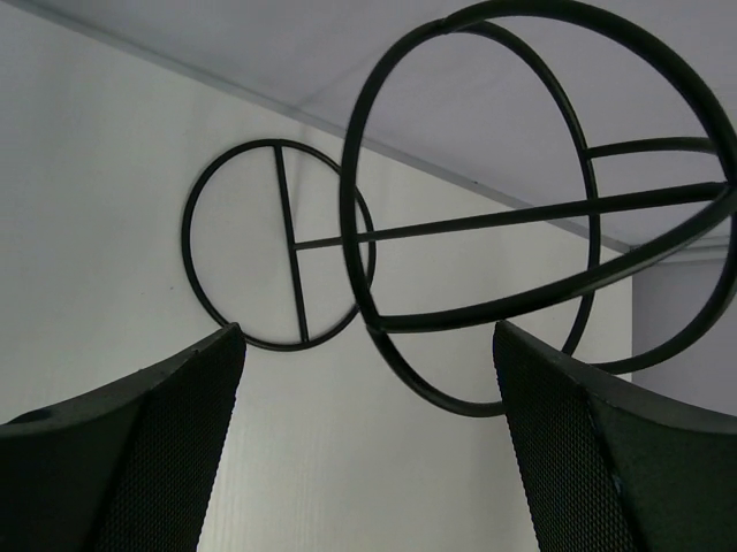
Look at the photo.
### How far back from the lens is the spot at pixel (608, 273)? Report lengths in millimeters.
It's roughly 106mm from the lens.

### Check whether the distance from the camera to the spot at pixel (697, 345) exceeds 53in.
No.

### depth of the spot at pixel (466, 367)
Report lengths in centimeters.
It's 41.2cm away.

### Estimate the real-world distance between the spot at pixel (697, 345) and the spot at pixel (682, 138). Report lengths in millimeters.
About 442mm.

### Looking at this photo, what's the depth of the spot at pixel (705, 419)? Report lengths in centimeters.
6.9cm or so.

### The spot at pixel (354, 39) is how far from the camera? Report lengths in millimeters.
It's 245mm away.

